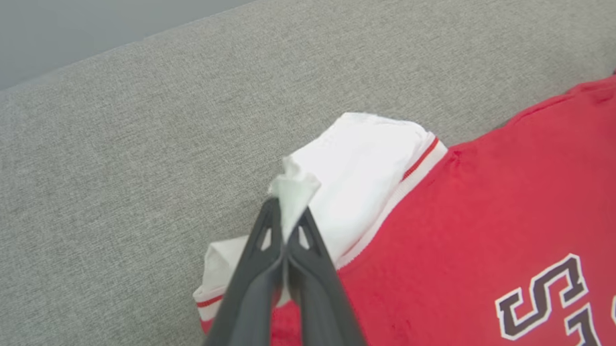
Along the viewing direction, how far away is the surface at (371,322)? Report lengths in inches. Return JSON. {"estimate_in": 6.7}
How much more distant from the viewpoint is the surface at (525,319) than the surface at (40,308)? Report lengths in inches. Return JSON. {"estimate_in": 1.6}
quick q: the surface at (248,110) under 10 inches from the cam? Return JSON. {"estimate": true}
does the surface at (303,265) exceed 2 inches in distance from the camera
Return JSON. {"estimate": true}
